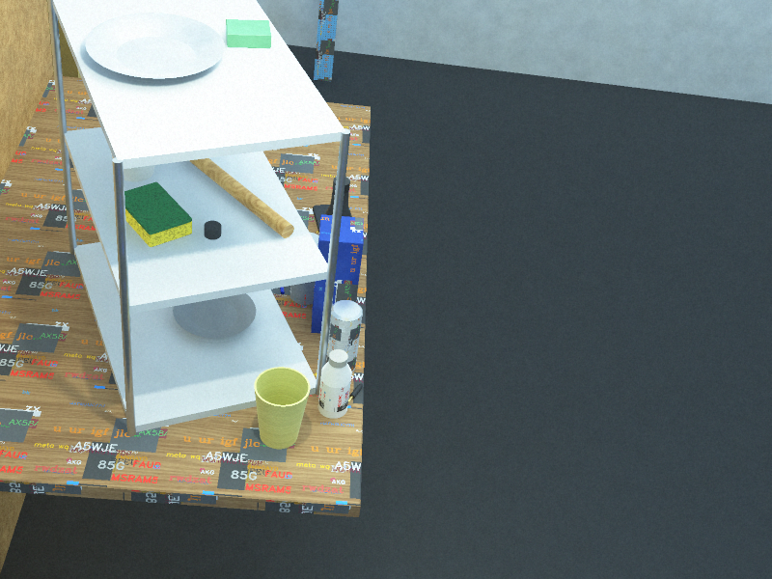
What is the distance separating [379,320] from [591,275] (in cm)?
74.6

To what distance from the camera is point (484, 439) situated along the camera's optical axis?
2950 millimetres

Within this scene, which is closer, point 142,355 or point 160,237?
point 160,237

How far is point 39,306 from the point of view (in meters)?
1.949

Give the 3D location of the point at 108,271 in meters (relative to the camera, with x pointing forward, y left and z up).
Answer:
(2.019, 0.506, 0.033)

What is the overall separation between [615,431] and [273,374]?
153.5 cm

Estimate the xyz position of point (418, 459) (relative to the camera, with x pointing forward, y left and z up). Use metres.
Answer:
(2.869, -0.084, -0.441)

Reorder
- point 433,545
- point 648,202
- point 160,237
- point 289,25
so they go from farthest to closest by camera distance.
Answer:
point 289,25 > point 648,202 > point 433,545 > point 160,237

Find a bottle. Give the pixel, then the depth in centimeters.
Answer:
[335, 385], 177.2 centimeters

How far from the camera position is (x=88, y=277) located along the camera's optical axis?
6.562ft

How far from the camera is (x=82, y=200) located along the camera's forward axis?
219.8cm

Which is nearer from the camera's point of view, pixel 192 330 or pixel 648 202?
pixel 192 330

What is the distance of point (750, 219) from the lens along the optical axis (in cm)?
390.4

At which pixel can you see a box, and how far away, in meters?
(248,34), 1.673 meters

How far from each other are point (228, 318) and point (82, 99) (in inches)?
32.27

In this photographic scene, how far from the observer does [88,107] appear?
246.0cm

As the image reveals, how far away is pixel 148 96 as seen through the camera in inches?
60.89

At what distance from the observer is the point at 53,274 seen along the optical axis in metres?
2.018

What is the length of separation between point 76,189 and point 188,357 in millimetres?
553
